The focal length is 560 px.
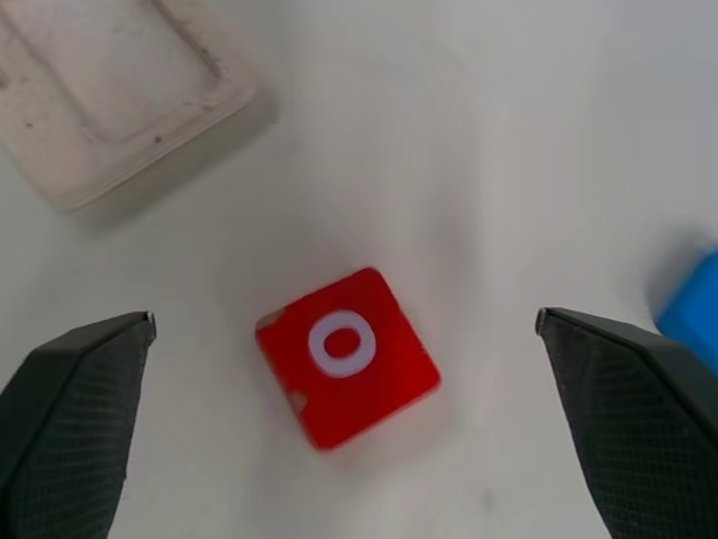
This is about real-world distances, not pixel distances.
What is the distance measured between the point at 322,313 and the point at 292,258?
0.02m

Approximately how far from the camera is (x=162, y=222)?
5.53 inches

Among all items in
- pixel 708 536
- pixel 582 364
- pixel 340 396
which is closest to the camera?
pixel 708 536

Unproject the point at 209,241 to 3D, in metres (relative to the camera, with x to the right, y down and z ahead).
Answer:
(-0.038, -0.007, 0.141)

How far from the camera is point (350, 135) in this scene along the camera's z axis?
0.526 feet

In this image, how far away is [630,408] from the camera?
76mm

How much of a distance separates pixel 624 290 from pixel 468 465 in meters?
0.07

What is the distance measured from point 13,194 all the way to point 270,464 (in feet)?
0.30

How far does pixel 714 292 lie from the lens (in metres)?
0.15

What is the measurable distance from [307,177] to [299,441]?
0.229ft

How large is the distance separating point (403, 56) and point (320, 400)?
0.11m

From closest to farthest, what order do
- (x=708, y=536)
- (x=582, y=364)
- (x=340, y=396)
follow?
1. (x=708, y=536)
2. (x=582, y=364)
3. (x=340, y=396)

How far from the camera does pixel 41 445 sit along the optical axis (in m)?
0.06

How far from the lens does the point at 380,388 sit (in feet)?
0.42

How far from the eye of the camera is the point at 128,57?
0.491 ft

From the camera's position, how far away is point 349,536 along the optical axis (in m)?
0.13

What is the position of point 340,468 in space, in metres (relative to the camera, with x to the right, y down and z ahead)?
(-0.004, 0.046, 0.129)

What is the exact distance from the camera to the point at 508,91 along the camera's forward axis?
0.573 ft

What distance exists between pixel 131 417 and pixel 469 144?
119 millimetres

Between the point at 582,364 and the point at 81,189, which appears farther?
the point at 81,189

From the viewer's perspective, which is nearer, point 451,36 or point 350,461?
point 350,461

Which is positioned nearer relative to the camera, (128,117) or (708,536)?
(708,536)

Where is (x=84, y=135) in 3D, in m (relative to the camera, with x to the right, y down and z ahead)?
(-0.070, -0.034, 0.139)
